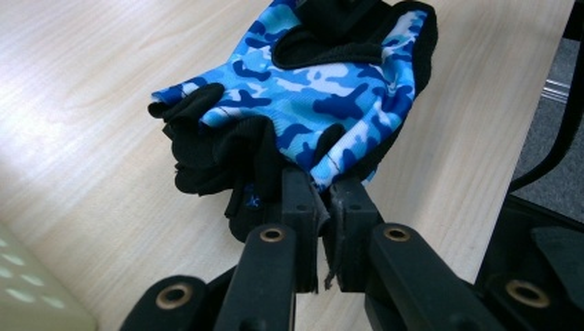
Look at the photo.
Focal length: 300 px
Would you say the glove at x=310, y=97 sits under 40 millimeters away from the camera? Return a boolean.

False

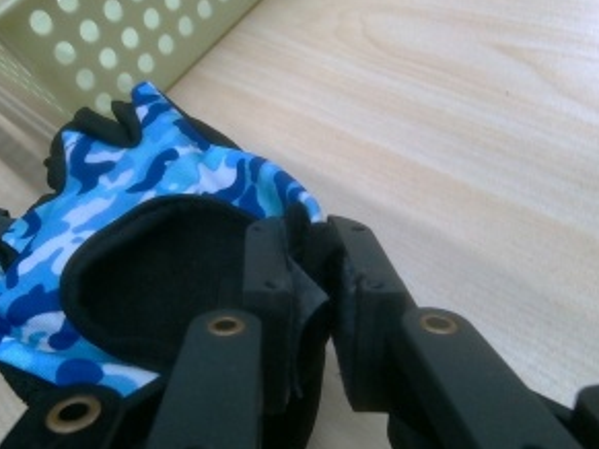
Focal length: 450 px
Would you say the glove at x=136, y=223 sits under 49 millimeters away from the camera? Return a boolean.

False

